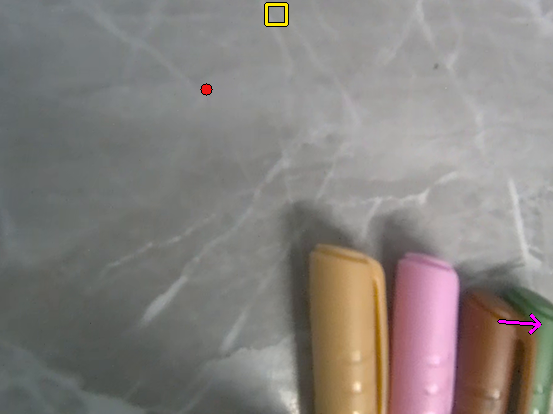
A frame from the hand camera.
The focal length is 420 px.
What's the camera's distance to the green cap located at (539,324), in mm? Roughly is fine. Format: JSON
{"result_mm": 88}
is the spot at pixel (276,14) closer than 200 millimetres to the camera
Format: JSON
{"result": true}
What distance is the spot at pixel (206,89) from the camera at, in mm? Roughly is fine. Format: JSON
{"result_mm": 80}
